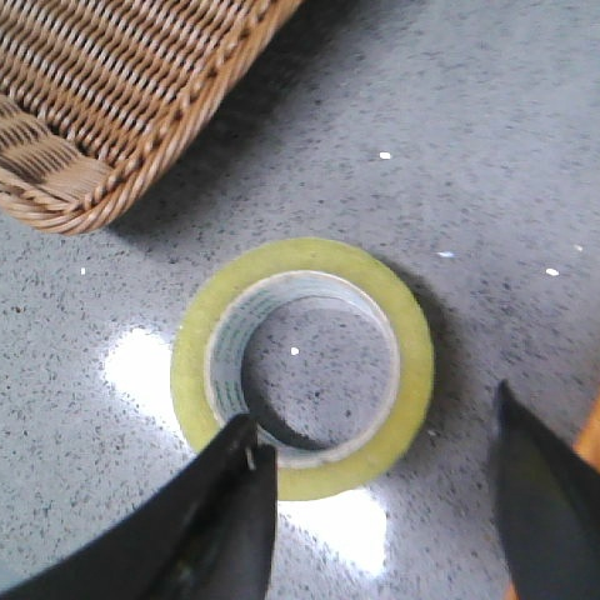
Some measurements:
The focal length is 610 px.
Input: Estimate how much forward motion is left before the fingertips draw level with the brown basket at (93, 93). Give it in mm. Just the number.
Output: 234
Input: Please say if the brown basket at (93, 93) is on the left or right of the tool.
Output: left
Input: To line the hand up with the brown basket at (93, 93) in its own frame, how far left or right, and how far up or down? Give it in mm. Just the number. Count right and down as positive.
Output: -145, -52
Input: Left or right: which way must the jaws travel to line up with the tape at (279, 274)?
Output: left
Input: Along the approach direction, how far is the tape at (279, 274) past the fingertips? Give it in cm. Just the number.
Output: 15.1
